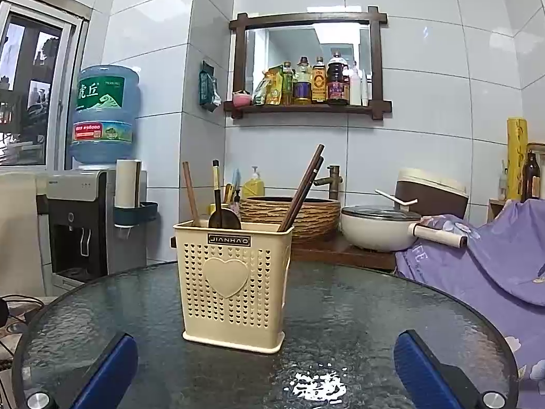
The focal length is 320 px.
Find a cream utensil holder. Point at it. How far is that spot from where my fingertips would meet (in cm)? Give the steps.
Where the fingertips would meet: pixel (266, 329), depth ≈ 12.9 cm
Cream utensil holder: pixel (232, 273), depth ≈ 38.1 cm
Ahead = object depth − fingertip depth = 38.1 − 12.9 = 25.2 cm
Right of the fingertips ≈ -3.9 cm
Down from the fingertips ≈ 0.3 cm
Distance = √(ahead² + right² + down²) = √(25.2² + (-3.9)² + 0.3²) = 25.5 cm
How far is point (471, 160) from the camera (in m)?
1.208
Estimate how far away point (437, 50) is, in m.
1.157
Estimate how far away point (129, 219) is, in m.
1.045
